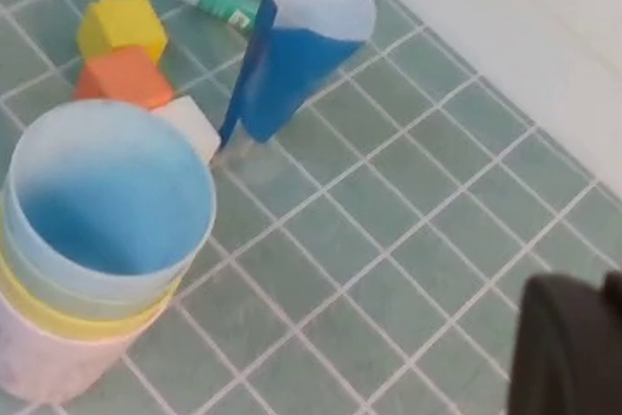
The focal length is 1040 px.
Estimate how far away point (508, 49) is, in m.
0.698
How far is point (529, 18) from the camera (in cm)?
68.0
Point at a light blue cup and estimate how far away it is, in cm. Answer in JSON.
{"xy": [109, 192], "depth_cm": 44.3}
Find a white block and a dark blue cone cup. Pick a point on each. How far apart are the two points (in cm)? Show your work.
White block: pixel (206, 134), depth ≈ 56.9 cm
Dark blue cone cup: pixel (317, 12), depth ≈ 52.3 cm
Difference in the image plane ≈ 8.4 cm
Depth difference = 56.9 − 52.3 = 4.6 cm
Distance = √(difference in the image plane² + depth difference²) = √(8.4² + 4.6²) = 9.6 cm
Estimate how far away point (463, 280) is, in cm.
59.8
